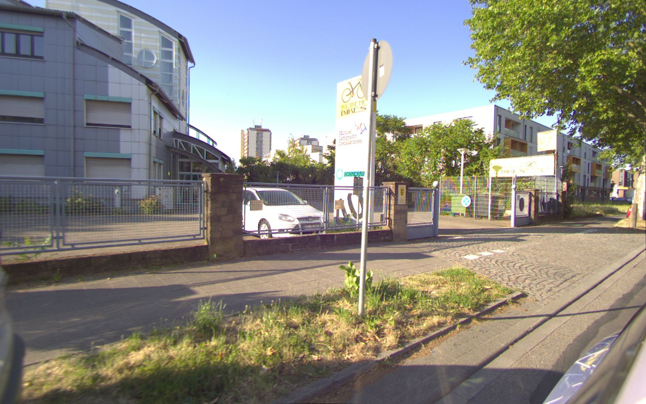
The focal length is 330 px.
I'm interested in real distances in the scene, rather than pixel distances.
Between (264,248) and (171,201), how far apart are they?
77.9 inches

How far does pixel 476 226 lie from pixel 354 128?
7.13 meters

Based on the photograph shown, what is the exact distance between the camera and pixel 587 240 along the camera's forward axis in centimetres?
1073

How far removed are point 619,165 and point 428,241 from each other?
4752 centimetres

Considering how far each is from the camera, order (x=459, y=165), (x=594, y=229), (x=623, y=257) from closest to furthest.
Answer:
(x=623, y=257)
(x=594, y=229)
(x=459, y=165)

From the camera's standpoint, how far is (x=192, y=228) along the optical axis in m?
6.03

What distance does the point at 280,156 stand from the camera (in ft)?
180

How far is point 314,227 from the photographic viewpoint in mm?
7686

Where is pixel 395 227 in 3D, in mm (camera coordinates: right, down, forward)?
(2109, 782, 9166)

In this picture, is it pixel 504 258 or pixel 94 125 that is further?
pixel 94 125

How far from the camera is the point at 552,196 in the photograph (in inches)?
682

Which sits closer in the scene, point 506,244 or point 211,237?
point 211,237

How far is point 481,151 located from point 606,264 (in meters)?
17.3

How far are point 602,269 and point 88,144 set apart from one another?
22854mm

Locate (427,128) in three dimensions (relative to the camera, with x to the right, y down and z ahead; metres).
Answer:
(8.82, -5.41, 26.99)

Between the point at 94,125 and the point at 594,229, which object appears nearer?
the point at 594,229

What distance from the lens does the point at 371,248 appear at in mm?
7944

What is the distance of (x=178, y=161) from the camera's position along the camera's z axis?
27721 mm

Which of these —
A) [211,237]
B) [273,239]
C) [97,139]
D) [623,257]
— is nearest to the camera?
[211,237]

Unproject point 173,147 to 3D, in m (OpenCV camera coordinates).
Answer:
(-10.80, -3.59, 24.81)

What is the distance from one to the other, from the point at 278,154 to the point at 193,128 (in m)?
26.3

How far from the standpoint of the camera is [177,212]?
5844mm

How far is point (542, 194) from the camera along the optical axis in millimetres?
16465
